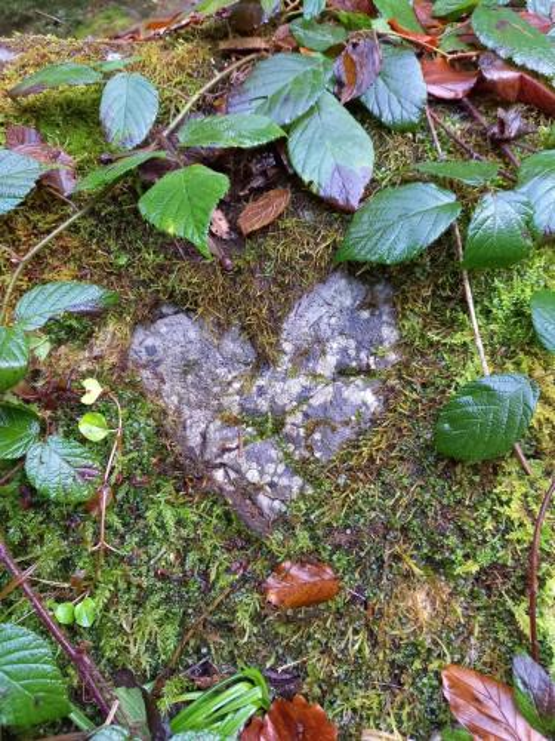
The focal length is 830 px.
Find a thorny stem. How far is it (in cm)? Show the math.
Location: (468, 294)
Opposite edges: (426, 107), (527, 474)
Apparent size = √((527 - 426)² + (474 - 107)²) = 381 px
Real size ≈ 24.3 cm
Depth = focal length × real size / apparent size = 830 × 24.3 / 381 = 52.9 cm
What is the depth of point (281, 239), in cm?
55.2
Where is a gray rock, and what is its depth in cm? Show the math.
Location: (276, 396)
Opposite edges: (178, 437), (394, 331)
Apparent size = √((394 - 178)² + (437 - 331)²) = 241 px
Real size ≈ 15.7 cm
Depth = focal length × real size / apparent size = 830 × 15.7 / 241 = 54.1 cm
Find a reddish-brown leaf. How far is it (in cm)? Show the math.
Location: (301, 584)
Opposite edges: (264, 589), (338, 580)
Apparent size = √((338 - 264)² + (589 - 580)²) = 75 px
Real size ≈ 4.4 cm
Depth = focal length × real size / apparent size = 830 × 4.4 / 75 = 48.7 cm
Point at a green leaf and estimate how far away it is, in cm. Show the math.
Location: (398, 224)
Opposite edges: (336, 255), (455, 197)
Apparent size = √((455 - 336)² + (255 - 197)²) = 132 px
Real size ≈ 8.2 cm
Depth = focal length × real size / apparent size = 830 × 8.2 / 132 = 51.6 cm
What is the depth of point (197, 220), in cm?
48.9
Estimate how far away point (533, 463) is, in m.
0.51
